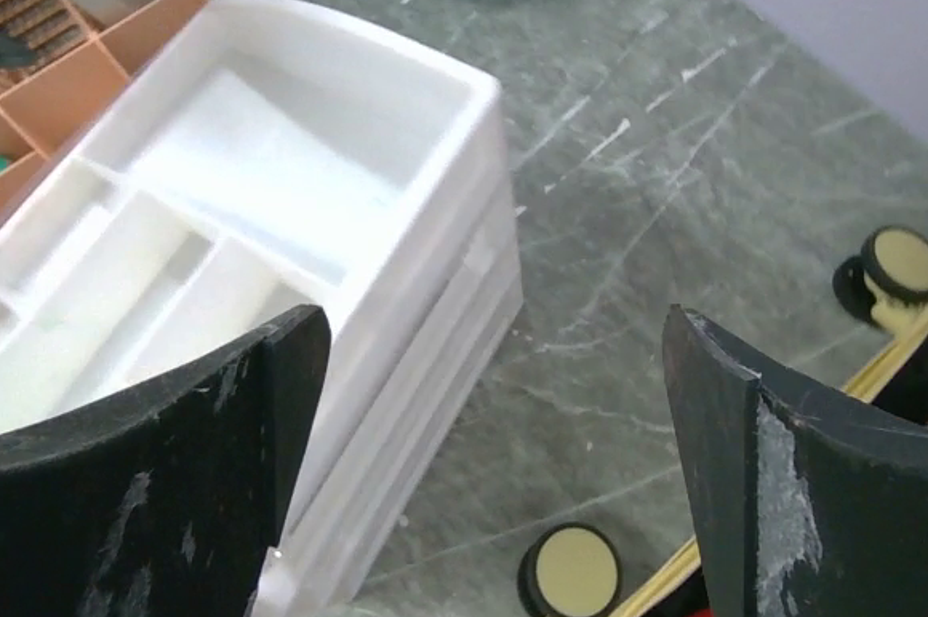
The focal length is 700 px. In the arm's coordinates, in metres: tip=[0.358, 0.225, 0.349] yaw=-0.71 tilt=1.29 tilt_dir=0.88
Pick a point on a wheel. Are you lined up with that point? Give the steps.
Wheel: pixel (572, 565)
Spot straight below the gripper: (541, 473)
Gap right in the image ≈ 0.018 m
Gap up in the image ≈ -0.055 m
Image right, in the arm's axes = (cos(yaw), sin(yaw)) = (cos(-0.71), sin(-0.71)) = (0.758, -0.652)
Image up, in the arm's axes = (-sin(yaw), cos(yaw)) = (0.652, 0.758)
Move = gap right × image right + gap up × image up = 0.018 × (0.758, -0.652) + (-0.055) × (0.652, 0.758) = (-0.022, -0.053) m
Goal = tip + move = (0.358, 0.225) + (-0.022, -0.053) = (0.336, 0.172) m
Length of the move = √((-0.022)² + (-0.053)²) = 0.057 m
Lined up (within 0.02 m)? 0.057 ≥ 0.02, so no
